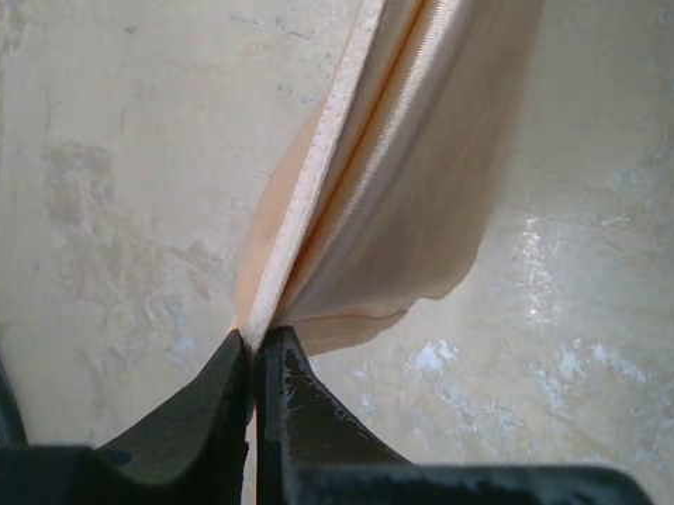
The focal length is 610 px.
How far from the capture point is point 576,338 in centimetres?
37.7

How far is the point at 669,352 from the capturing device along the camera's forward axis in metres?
0.360

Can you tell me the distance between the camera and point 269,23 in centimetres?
40.3

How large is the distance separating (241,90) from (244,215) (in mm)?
90

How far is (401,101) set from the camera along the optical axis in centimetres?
14.4

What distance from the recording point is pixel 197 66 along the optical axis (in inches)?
16.94

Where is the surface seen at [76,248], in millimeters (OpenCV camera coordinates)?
(-228, -4, 512)

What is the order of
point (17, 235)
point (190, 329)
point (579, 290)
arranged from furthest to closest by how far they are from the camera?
1. point (17, 235)
2. point (190, 329)
3. point (579, 290)

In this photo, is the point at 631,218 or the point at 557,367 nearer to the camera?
the point at 631,218

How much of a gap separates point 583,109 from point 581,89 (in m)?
0.011

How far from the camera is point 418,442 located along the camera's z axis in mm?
432

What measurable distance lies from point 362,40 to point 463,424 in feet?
1.096

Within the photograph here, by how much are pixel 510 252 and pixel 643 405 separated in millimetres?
119

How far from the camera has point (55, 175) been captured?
0.504 meters

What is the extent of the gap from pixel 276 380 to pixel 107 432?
19.66 inches

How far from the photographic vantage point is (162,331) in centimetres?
49.7

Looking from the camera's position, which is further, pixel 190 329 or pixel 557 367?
pixel 190 329

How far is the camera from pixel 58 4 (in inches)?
18.27

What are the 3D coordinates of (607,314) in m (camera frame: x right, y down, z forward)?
(0.159, 0.036, 0.367)

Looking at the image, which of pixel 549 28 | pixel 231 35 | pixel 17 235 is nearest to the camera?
pixel 549 28

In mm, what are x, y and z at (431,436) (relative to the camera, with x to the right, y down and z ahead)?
(65, 128, 427)

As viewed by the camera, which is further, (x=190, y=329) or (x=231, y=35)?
(x=190, y=329)

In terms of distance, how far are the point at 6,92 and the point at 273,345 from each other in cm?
48.7
